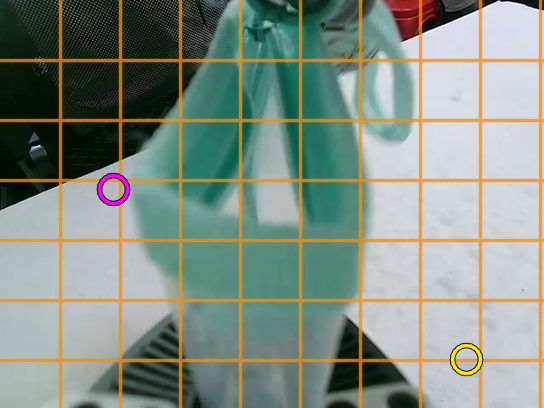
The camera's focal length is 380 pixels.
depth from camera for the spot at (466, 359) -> 9.2 inches
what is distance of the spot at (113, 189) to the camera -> 17.1 inches
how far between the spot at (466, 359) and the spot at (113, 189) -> 14.8 inches
